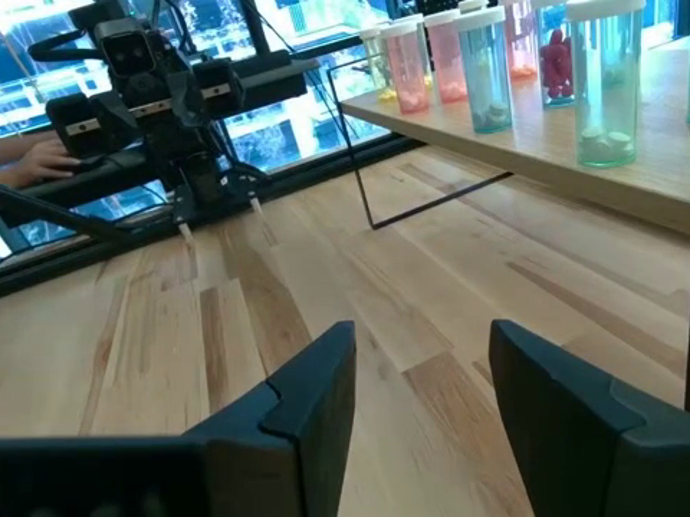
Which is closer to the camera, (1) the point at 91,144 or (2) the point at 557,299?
(2) the point at 557,299

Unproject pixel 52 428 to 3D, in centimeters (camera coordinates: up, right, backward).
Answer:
(-13.2, -22.5, -37.8)

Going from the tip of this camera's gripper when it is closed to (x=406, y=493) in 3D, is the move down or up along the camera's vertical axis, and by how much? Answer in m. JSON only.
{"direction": "down", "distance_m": 0.106}

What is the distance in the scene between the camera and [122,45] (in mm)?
509

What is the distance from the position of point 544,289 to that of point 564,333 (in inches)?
2.21

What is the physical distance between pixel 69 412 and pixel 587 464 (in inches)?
16.73

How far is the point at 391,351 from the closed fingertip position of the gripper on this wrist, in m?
0.25

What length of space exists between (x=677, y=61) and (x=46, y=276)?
76.0 centimetres

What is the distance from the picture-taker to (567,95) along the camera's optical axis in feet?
0.86

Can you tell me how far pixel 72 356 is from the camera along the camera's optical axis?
46.9 cm

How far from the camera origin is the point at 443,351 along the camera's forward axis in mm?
330

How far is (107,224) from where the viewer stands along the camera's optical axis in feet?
2.23

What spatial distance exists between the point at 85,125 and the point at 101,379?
257mm

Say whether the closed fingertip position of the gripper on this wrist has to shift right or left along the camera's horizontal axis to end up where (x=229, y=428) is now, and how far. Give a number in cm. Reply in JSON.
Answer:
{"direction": "left", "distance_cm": 3.5}

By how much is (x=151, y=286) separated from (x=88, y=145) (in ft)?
0.55

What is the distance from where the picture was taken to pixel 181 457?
0.119ft

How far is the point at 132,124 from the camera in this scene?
507 millimetres

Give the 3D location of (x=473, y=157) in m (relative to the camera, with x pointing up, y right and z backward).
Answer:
(0.057, 0.073, -0.258)

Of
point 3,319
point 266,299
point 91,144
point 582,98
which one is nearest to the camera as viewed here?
point 582,98

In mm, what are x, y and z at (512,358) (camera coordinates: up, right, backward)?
(-19, 33, -88)

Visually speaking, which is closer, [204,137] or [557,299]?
[557,299]

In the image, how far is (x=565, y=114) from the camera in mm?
253

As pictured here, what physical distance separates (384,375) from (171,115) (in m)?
0.39

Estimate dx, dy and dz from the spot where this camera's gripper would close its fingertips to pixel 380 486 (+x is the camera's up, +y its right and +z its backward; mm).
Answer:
(-106, -1, -144)

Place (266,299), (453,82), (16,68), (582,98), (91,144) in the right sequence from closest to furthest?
1. (582,98)
2. (453,82)
3. (266,299)
4. (91,144)
5. (16,68)

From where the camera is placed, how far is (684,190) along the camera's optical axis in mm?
146
